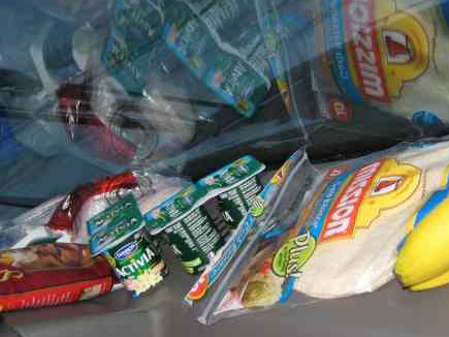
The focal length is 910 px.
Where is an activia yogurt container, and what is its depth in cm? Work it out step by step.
Position in the image: (129, 247)
Endpoints: (110, 206), (150, 288)
Apparent size = √((150 − 110)² + (288 − 206)²) = 91 px
Physical size ≈ 8.1 cm
Depth = focal length × physical size ÷ apparent size = 910 × 8.1 ÷ 91 = 81.0 cm
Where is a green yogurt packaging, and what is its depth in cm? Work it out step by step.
Position in the image: (196, 217)
Endpoints: (170, 244), (259, 162)
Apparent size = √((259 − 170)² + (244 − 162)²) = 121 px
Physical size ≈ 10.8 cm
Depth = focal length × physical size ÷ apparent size = 910 × 10.8 ÷ 121 = 81.2 cm
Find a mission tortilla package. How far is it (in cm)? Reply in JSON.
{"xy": [332, 226], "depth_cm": 73.4}
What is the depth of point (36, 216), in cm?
98.3
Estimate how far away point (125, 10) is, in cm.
92.8
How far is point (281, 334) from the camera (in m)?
0.717
